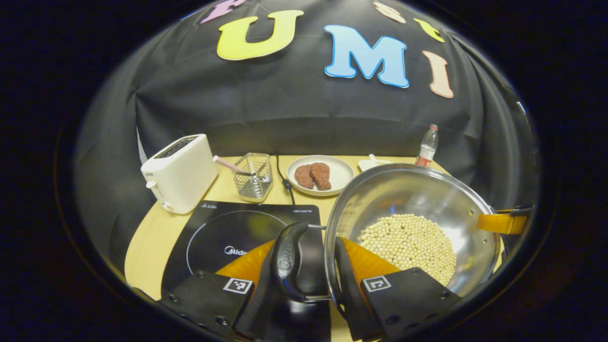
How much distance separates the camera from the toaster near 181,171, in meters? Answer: Roughly 0.31m
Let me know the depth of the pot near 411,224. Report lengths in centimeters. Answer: Roughly 19cm
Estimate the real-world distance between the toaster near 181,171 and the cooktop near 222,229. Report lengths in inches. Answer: Roughly 8in
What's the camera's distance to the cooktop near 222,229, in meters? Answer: Roughly 0.25m
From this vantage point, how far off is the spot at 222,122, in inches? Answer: Roughly 21in
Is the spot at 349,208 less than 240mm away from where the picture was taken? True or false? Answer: True
